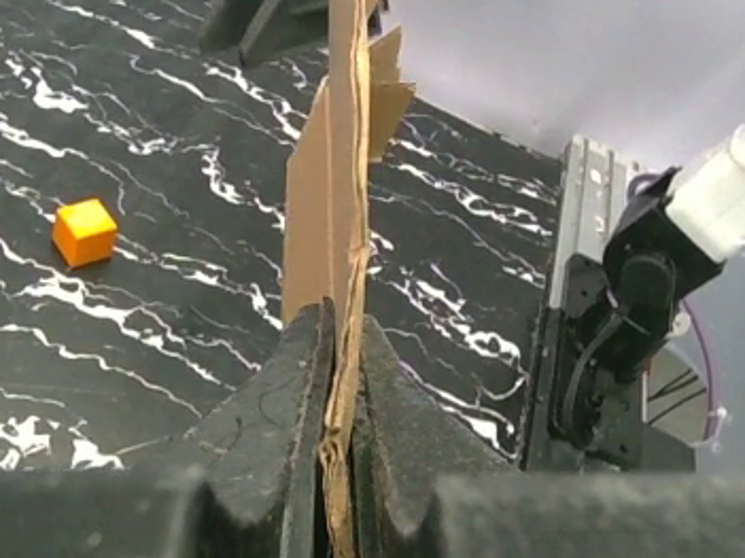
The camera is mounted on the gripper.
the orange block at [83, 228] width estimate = 4 centimetres.
